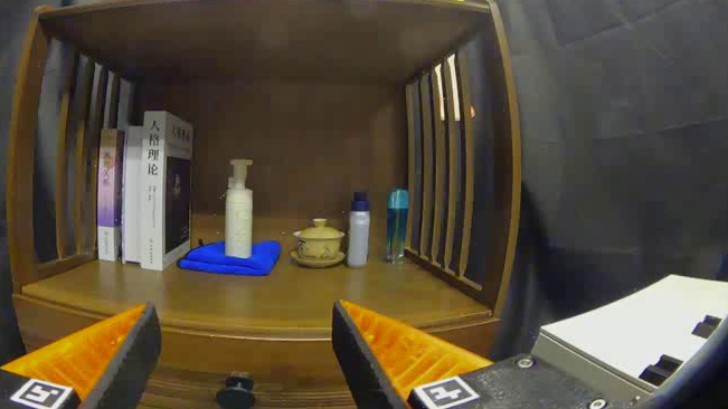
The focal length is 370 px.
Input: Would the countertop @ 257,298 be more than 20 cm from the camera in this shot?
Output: Yes.
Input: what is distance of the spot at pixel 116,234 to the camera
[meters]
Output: About 0.476 m.
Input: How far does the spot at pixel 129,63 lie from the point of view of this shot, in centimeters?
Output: That's 46.4 cm.
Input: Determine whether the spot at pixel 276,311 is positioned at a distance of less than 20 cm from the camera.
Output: No.
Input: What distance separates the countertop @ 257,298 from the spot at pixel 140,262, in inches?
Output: Roughly 8.6 in in a straight line.
